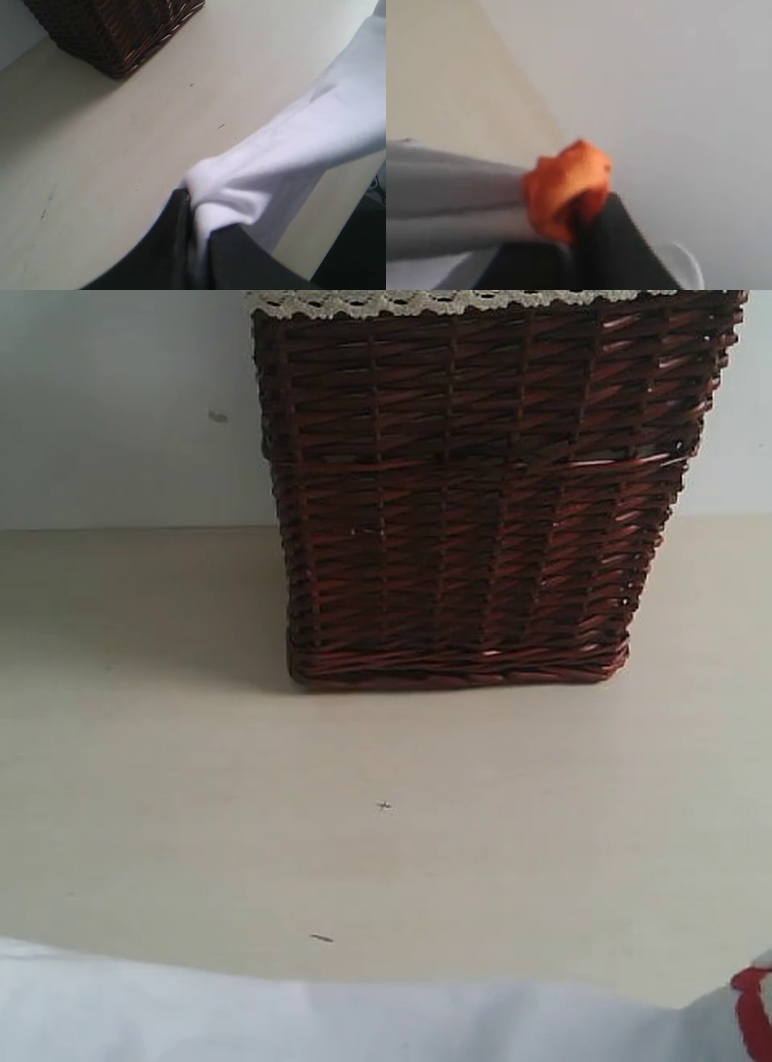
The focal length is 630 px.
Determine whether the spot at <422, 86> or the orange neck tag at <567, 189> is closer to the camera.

The orange neck tag at <567, 189>.

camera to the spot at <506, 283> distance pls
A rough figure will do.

9cm.

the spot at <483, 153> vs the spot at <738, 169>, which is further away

The spot at <738, 169>.

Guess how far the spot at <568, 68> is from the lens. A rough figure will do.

86cm.

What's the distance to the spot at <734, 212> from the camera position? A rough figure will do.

96cm.

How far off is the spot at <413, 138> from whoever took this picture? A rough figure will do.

67cm.

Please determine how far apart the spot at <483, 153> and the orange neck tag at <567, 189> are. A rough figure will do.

68cm.

